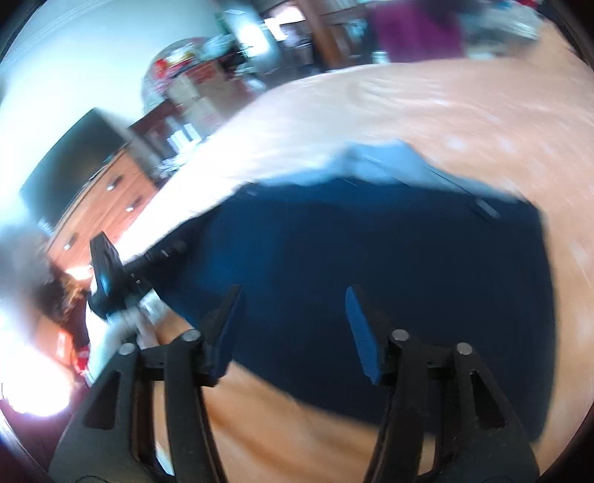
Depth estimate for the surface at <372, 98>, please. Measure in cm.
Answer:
55.5 centimeters.
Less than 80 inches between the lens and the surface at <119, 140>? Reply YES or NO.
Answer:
YES.
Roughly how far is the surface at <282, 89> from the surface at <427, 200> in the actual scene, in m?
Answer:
1.123 meters.
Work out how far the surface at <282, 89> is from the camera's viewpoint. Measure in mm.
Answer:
1035 millimeters.
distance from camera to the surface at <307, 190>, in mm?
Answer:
350 millimeters.
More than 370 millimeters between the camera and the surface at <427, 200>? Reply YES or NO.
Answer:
NO.
